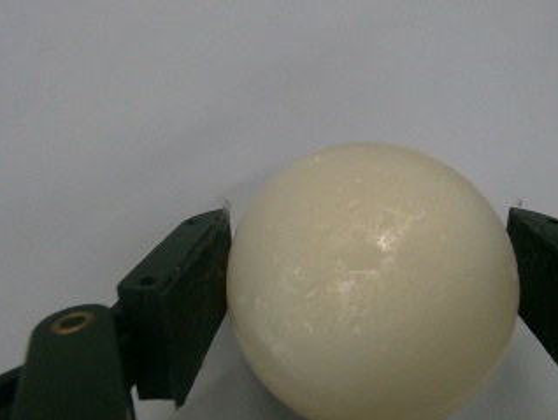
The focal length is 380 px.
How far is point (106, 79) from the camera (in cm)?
14.4
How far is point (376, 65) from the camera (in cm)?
15.1
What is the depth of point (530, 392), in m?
0.102
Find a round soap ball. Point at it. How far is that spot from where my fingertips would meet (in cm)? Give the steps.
Where the fingertips would meet: pixel (360, 236), depth ~ 11.4 cm
Round soap ball: pixel (372, 283), depth ~ 6.8 cm
Forward = object depth - fingertip depth = 6.8 - 11.4 = -4.6 cm
Right of the fingertips ~ -0.2 cm
Down from the fingertips ~ 0.5 cm
Distance = sqrt(forward**2 + right**2 + down**2) = sqrt((-4.6)**2 + (-0.2)**2 + 0.5**2) = 4.6 cm
